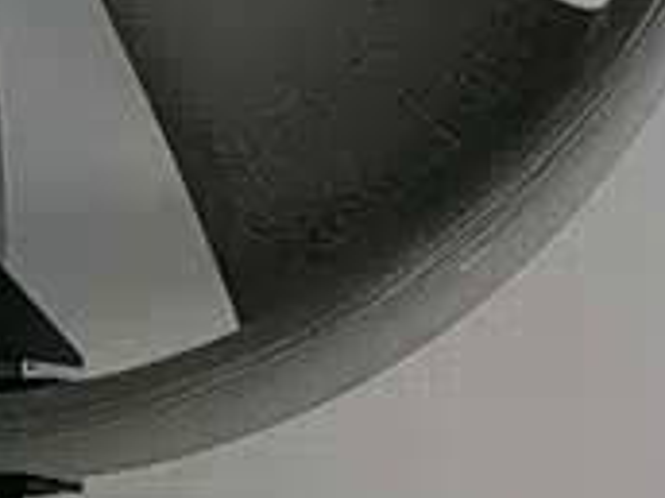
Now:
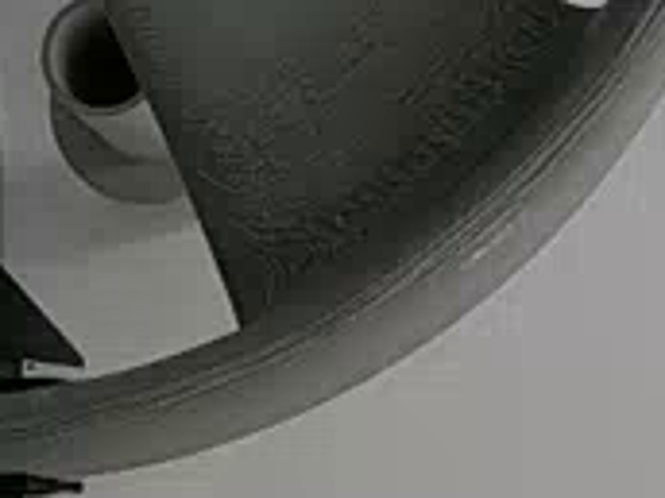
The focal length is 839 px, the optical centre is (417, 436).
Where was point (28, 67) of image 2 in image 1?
hidden
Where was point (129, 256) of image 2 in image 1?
hidden
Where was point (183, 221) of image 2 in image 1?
hidden
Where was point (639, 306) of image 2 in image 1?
out of view
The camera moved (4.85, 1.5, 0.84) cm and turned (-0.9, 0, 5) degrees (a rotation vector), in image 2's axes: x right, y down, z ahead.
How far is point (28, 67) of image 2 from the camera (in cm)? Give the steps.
In image 1: hidden, so can't triangulate
Depth ≈ 36.7 cm
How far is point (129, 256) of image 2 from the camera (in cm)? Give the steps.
In image 1: hidden, so can't triangulate
Depth ≈ 36.7 cm
